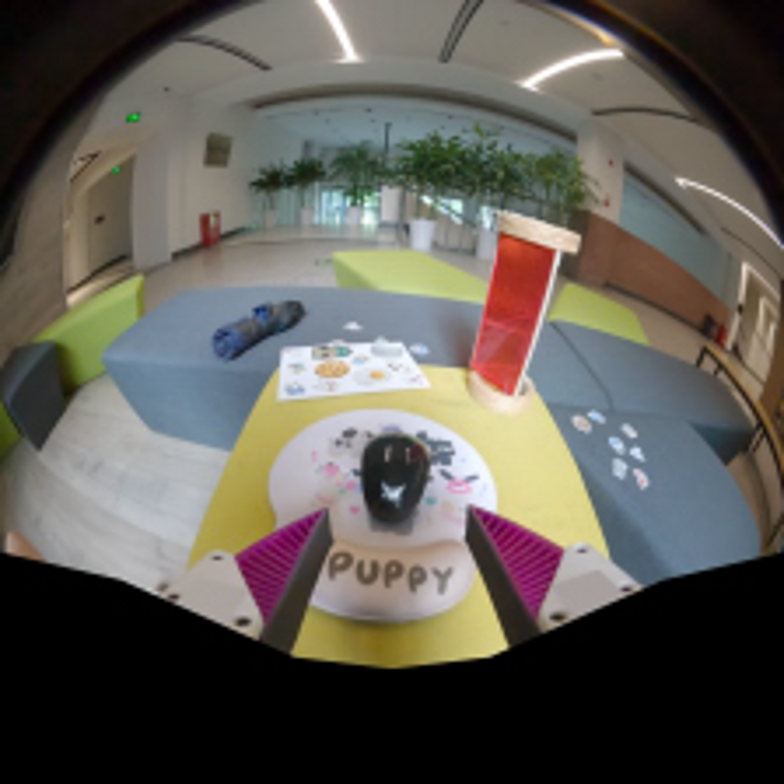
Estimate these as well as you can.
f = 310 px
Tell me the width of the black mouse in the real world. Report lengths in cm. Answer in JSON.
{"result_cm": 5.4}

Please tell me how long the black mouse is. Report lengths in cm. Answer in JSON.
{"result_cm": 7.8}

